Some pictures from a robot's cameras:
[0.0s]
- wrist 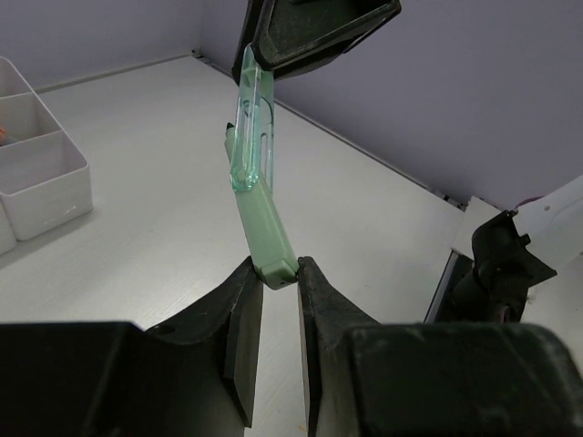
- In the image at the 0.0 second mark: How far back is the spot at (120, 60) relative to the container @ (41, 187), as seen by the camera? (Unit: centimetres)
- Subtracting the depth of the container @ (41, 187) from that of the spot at (120, 60) gives 33.4 cm.
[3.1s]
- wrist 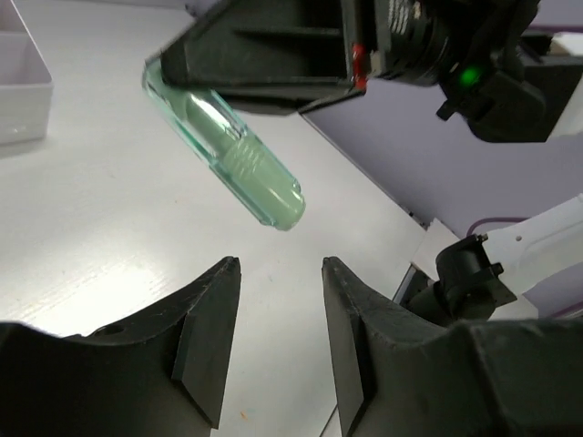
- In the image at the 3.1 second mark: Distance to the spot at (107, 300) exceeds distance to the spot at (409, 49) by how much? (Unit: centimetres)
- The difference in camera distance, the spot at (107, 300) minus the spot at (409, 49), is 10.8 cm.
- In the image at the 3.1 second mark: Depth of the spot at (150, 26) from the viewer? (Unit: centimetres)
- The camera is separated from the spot at (150, 26) by 64.6 cm.
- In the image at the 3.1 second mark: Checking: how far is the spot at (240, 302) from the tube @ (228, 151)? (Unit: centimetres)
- A string stretched from the spot at (240, 302) to the tube @ (228, 151) would measure 26.6 cm.
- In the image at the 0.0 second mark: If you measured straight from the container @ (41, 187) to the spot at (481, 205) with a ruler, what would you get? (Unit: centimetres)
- Measured point to point, the container @ (41, 187) and the spot at (481, 205) are 70.5 cm apart.
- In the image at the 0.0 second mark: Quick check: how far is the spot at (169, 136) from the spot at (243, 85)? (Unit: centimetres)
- A string stretched from the spot at (169, 136) to the spot at (243, 85) would measure 47.6 cm.
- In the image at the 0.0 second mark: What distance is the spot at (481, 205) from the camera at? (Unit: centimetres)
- The spot at (481, 205) is at a depth of 68.8 cm.
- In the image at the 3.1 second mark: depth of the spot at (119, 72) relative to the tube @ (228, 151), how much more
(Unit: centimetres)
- Taking the tube @ (228, 151) as the reference, the spot at (119, 72) is farther away by 37.4 cm.
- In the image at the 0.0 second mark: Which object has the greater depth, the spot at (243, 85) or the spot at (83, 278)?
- Of the spot at (243, 85) and the spot at (83, 278), the camera is farther from the spot at (83, 278).
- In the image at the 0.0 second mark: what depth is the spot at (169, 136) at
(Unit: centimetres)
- Along the camera's viewing axis, the spot at (169, 136) is 59.0 cm out.
